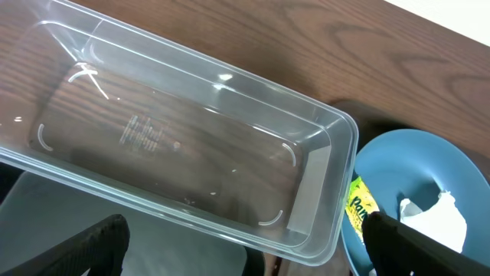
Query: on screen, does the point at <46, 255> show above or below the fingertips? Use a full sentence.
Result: The point at <46, 255> appears below the fingertips in the camera image.
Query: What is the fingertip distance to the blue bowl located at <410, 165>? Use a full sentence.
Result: The gap between the jaw tips and the blue bowl located at <410, 165> is about 30.9 centimetres.
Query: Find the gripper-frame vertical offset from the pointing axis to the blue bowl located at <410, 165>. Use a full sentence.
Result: In the gripper's own frame, the vertical correction needed to align with the blue bowl located at <410, 165> is 9.9 centimetres down.
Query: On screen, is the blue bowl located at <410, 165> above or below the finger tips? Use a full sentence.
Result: In the photo, the blue bowl located at <410, 165> is above the finger tips.
